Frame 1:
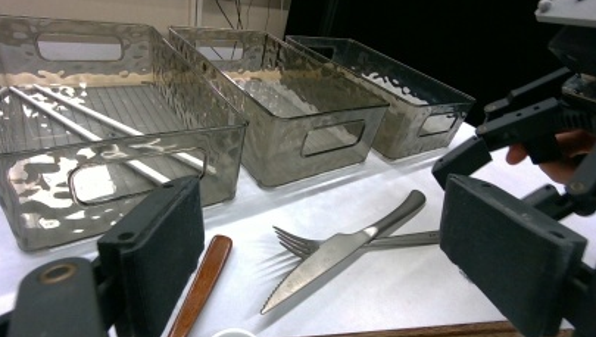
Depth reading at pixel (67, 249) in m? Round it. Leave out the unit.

0.21

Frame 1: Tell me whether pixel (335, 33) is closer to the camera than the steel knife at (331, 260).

no

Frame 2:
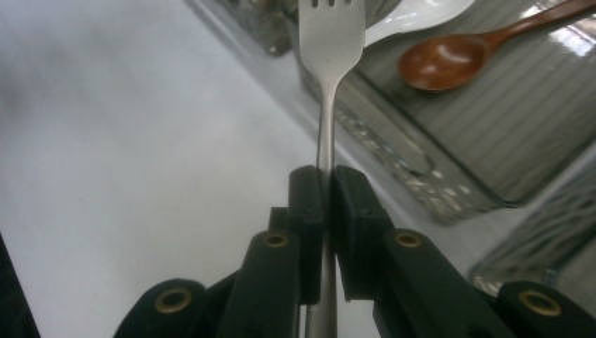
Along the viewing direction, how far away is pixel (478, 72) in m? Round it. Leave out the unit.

0.22

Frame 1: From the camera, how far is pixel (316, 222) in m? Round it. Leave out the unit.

0.28

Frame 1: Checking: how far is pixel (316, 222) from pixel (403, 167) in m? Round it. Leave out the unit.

0.17

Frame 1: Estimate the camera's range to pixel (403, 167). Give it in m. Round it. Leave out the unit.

0.40

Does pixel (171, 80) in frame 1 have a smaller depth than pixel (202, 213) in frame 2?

no

